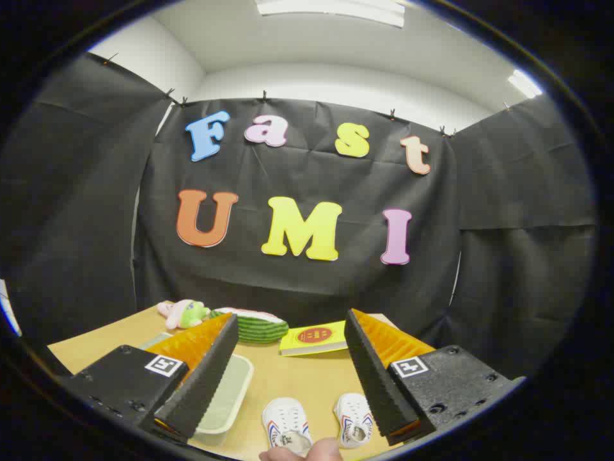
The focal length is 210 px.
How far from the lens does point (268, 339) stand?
0.620m

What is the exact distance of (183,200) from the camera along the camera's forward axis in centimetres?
88.4

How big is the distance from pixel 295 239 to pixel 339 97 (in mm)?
1017

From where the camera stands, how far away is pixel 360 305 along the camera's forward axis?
90.1 centimetres

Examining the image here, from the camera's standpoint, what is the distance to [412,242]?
36.62 inches

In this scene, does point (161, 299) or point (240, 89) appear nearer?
point (161, 299)

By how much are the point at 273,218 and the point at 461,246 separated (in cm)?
105.6

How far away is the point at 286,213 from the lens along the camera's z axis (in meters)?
0.917

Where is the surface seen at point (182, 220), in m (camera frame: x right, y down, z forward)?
(-0.605, -0.058, 0.875)

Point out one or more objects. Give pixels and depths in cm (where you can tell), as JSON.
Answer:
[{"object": "table", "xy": [301, 378], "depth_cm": 45.5}, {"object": "yellow book", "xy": [316, 338], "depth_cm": 63.0}, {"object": "storage box", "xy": [226, 397]}, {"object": "watermelon-slice toy", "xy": [256, 325], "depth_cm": 60.8}]

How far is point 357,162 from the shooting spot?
942mm

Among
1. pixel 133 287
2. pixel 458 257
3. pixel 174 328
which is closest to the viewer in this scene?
pixel 174 328

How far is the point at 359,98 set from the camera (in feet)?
3.294

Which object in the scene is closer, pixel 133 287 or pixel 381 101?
pixel 133 287

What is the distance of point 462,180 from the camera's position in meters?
0.918

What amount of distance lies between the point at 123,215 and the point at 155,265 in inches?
13.65

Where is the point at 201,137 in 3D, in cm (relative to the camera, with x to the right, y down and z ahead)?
(-56.2, -58.3, 90.5)

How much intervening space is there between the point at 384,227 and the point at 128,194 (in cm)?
128.9
